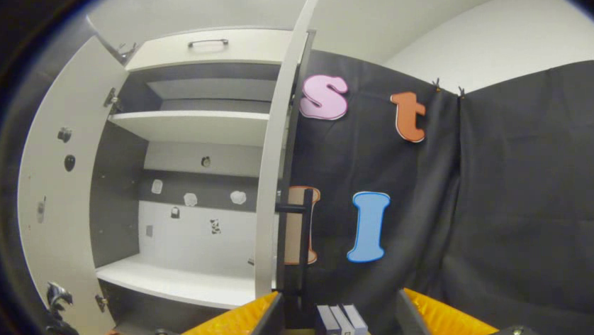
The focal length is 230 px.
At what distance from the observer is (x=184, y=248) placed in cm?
68.6

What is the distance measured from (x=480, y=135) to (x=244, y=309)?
3.688ft

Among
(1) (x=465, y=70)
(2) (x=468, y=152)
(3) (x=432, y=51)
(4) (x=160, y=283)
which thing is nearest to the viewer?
(4) (x=160, y=283)

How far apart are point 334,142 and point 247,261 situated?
63.2 centimetres

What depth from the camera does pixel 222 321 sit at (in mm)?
94

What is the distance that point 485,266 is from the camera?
0.595 m

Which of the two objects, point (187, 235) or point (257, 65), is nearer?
point (257, 65)

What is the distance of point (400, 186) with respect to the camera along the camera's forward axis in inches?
35.57

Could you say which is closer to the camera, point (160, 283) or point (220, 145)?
point (160, 283)

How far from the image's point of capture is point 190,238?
69.7 centimetres

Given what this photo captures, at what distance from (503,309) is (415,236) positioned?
1.866 ft

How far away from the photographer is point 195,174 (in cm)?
73.6

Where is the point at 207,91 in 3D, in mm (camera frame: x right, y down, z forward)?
(-328, -313, 731)

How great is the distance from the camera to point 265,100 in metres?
0.796

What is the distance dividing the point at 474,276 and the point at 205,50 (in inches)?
52.97

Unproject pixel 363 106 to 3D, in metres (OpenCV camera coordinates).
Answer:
(0.290, -0.325, 0.967)

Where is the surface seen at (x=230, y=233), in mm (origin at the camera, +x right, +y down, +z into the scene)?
(-236, 246, 722)

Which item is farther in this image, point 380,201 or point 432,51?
point 432,51

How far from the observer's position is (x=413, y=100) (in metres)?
0.963

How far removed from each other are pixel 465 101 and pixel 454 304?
1.167 meters

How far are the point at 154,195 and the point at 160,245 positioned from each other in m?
0.199

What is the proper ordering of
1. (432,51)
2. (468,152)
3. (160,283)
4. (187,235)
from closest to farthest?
(160,283), (187,235), (468,152), (432,51)

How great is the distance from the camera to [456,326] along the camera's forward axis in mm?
63
